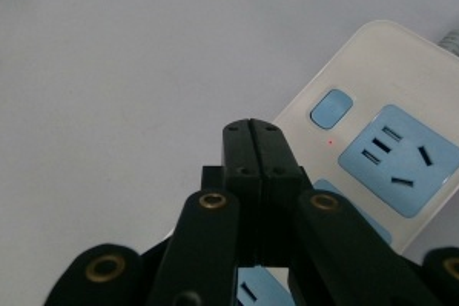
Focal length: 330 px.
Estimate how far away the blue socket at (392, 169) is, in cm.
12.8
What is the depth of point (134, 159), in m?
0.192
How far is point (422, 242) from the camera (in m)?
0.140
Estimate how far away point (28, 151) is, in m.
0.217
